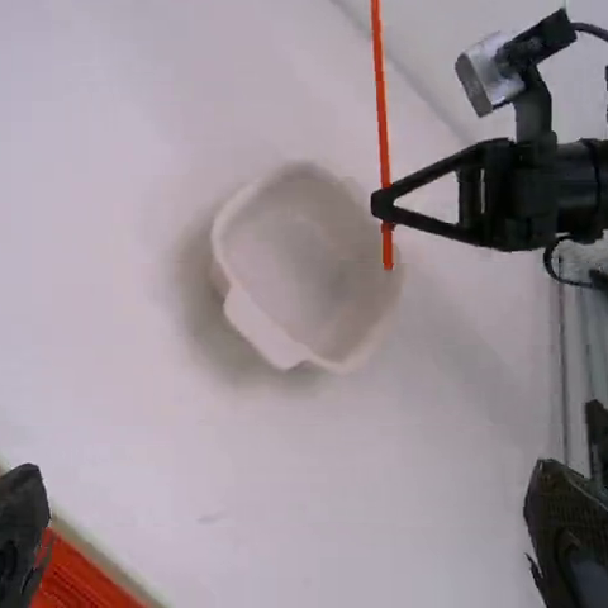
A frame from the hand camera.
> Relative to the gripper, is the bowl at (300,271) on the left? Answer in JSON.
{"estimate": false}
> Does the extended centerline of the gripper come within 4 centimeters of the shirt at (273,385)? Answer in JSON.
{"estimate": null}
